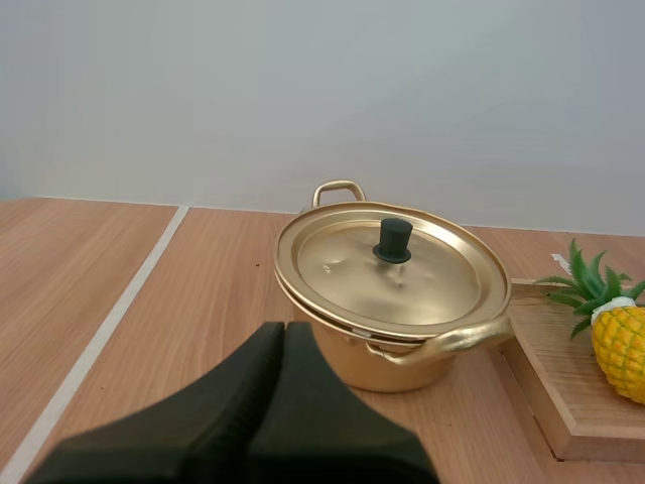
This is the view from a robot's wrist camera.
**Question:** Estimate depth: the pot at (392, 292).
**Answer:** 25.5 cm

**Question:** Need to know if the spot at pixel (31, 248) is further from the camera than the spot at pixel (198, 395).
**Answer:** yep

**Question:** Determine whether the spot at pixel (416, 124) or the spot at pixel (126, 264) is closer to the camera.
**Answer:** the spot at pixel (126, 264)

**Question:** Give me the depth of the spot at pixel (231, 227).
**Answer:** 45.8 cm

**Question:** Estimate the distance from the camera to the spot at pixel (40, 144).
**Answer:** 45.0 cm

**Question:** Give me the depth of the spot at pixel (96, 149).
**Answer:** 45.4 cm

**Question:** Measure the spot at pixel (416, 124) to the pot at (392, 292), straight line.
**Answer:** 25.7 cm

